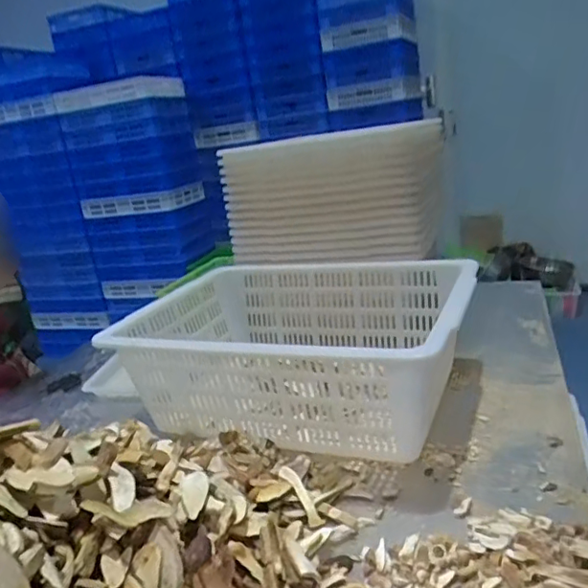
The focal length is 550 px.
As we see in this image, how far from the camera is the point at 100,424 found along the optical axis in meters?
1.01

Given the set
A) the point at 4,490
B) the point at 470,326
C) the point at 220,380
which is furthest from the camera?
the point at 470,326

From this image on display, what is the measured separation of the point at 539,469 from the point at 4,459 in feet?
1.98

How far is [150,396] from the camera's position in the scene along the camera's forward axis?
2.971 ft

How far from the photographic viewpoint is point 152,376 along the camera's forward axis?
0.87 metres

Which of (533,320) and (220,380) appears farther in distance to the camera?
(533,320)

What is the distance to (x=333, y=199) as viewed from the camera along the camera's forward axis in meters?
1.13

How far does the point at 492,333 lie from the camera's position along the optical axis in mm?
1049

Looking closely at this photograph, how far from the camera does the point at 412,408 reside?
715 mm

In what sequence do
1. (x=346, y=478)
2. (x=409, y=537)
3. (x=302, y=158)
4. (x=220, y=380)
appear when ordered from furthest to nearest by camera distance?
(x=302, y=158)
(x=220, y=380)
(x=346, y=478)
(x=409, y=537)

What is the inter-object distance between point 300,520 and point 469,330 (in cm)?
53.1

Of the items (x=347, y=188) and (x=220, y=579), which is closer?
(x=220, y=579)

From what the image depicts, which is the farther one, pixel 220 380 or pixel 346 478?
pixel 220 380

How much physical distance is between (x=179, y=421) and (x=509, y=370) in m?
0.56

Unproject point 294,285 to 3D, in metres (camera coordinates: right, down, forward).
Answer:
(0.001, -0.017, 1.176)

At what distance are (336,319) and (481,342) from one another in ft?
0.92

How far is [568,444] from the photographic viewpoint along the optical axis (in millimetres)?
736

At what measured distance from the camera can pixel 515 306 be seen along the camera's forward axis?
1.18 m

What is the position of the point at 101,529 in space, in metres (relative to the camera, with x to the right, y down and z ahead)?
(-0.171, 0.209, 0.492)

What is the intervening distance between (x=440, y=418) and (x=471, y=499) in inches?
11.12

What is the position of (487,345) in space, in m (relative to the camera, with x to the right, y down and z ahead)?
(0.354, 0.093, 1.010)

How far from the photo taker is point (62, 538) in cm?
48.1

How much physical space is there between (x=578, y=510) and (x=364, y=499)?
24.2cm
